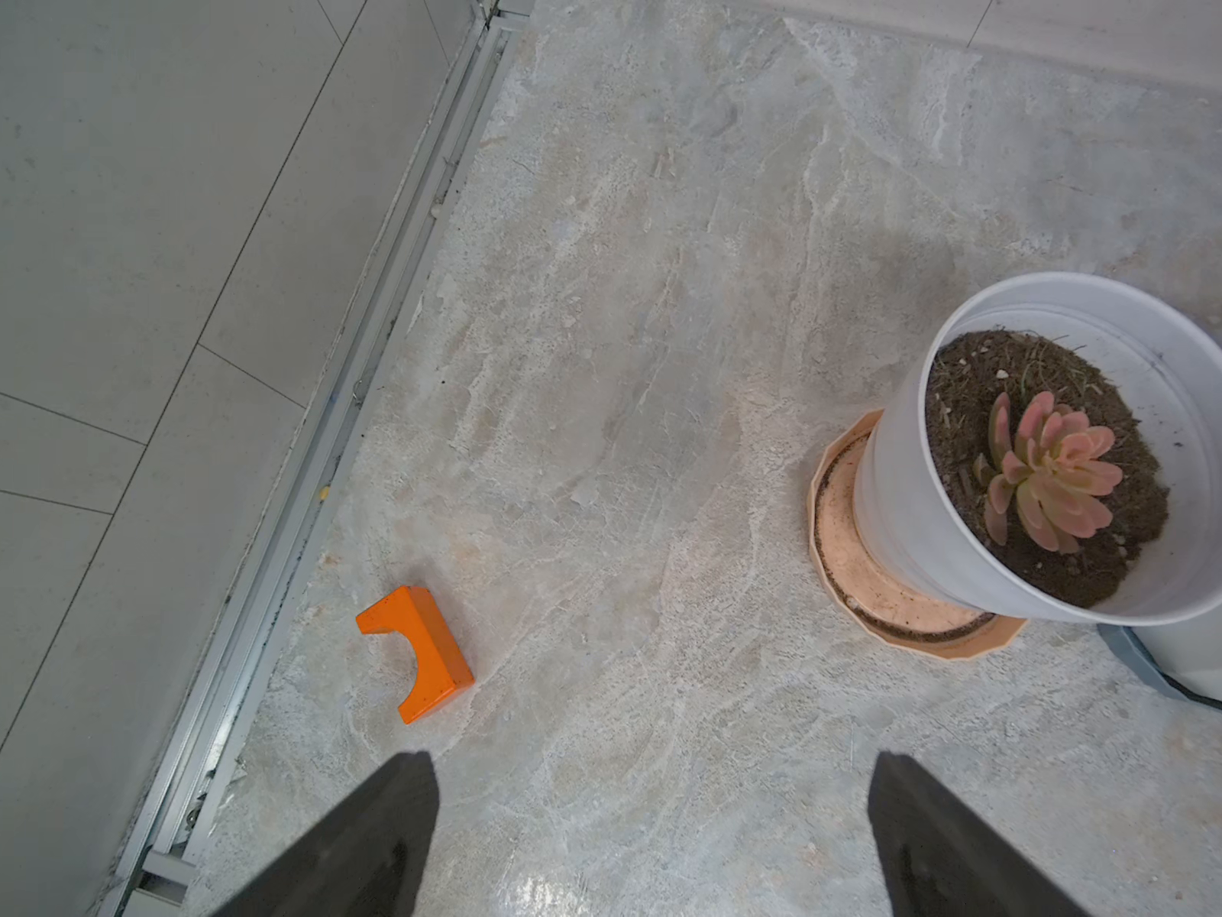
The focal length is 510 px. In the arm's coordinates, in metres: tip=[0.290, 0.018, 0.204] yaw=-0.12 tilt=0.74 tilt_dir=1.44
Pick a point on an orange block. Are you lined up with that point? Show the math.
Orange block: pixel (406, 613)
Where the gripper would land if lowered vertically: (652, 680)
Error right in the picture ~ -0.126 m
Error up in the picture ~ 0.034 m
Picture right, in the arm's axes = (cos(yaw), sin(yaw)) = (cos(-0.12), sin(-0.12)) = (0.993, -0.120)
Picture up, in the arm's axes = (-sin(yaw), cos(yaw)) = (0.120, 0.993)
Move = error right * picture right + error up * picture up = -0.126 * (0.993, -0.120) + 0.034 * (0.120, 0.993) = (-0.121, 0.049) m
Target = tip + move = (0.290, 0.018) + (-0.121, 0.049) = (0.169, 0.067) m
Distance to move = sqrt((-0.121)**2 + 0.049**2) = 0.131 m
Lined up (within 0.02 m)? 0.131 >= 0.02, so no
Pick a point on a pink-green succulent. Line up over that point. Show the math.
Pink-green succulent: pixel (1048, 469)
Where the gripper would land if lowered vertically: (652, 680)
Error right in the picture ~ 0.162 m
Error up in the picture ~ 0.082 m
Picture right, in the arm's axes = (cos(yaw), sin(yaw)) = (cos(-0.12), sin(-0.12)) = (0.993, -0.120)
Picture up, in the arm's axes = (-sin(yaw), cos(yaw)) = (0.120, 0.993)
Move = error right * picture right + error up * picture up = 0.162 * (0.993, -0.120) + 0.082 * (0.120, 0.993) = (0.171, 0.062) m
Target = tip + move = (0.290, 0.018) + (0.171, 0.062) = (0.461, 0.080) m
Distance to move = sqrt(0.171**2 + 0.062**2) = 0.182 m
Lined up before moving (within 0.02 m)? 0.182 >= 0.02, so no
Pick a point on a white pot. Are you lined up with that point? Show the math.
White pot: pixel (1185, 393)
Where the gripper would land if lowered vertically: (652, 680)
Error right in the picture ~ 0.220 m
Error up in the picture ~ 0.110 m
Picture right, in the arm's axes = (cos(yaw), sin(yaw)) = (cos(-0.12), sin(-0.12)) = (0.993, -0.120)
Picture up, in the arm's axes = (-sin(yaw), cos(yaw)) = (0.120, 0.993)
Move = error right * picture right + error up * picture up = 0.220 * (0.993, -0.120) + 0.110 * (0.120, 0.993) = (0.232, 0.083) m
Target = tip + move = (0.290, 0.018) + (0.232, 0.083) = (0.522, 0.101) m
Distance to move = sqrt(0.232**2 + 0.083**2) = 0.246 m
Lined up (within 0.02 m)? 0.246 >= 0.02, so no
